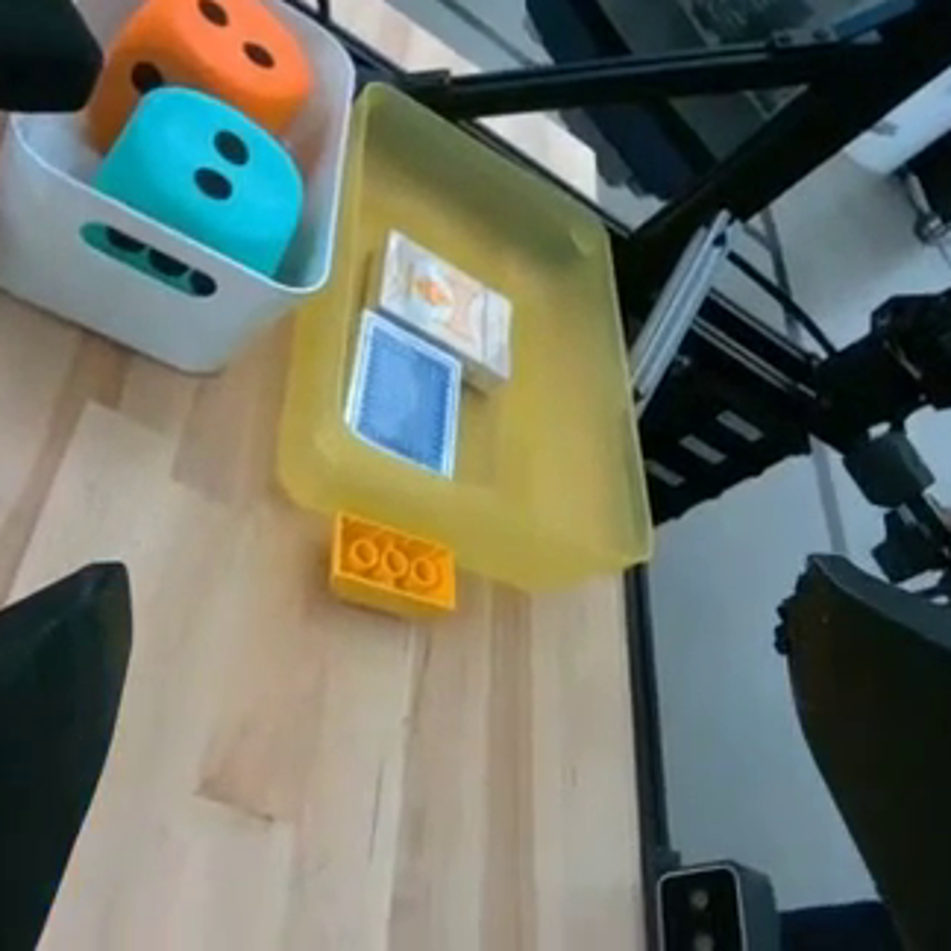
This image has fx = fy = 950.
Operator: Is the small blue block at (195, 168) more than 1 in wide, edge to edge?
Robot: Yes.
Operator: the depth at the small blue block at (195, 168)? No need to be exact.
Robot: Approximately 0.39 m.
